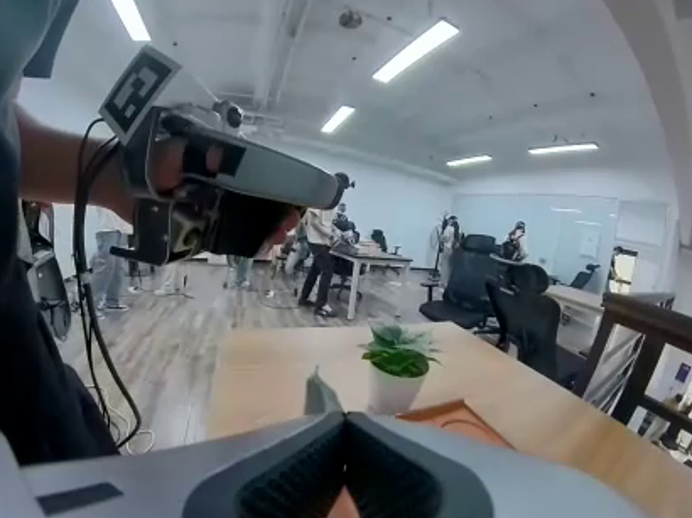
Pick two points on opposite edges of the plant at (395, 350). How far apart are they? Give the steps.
Physical size ≈ 11.9 cm
Endpoints: (370, 343), (436, 362)
Size in pixels = √((436 - 370)² + (362 - 343)²) = 69 px
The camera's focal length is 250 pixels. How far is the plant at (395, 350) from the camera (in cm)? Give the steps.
Depth = focal length × physical size / size in pixels = 250 × 11.9 / 69 = 43.1 cm
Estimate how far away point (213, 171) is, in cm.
14.3
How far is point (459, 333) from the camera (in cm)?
87.3
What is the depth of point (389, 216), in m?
5.65
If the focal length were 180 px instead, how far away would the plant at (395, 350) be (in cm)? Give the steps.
Depth = focal length × physical size / size in pixels = 180 × 11.9 / 69 = 31.0 cm
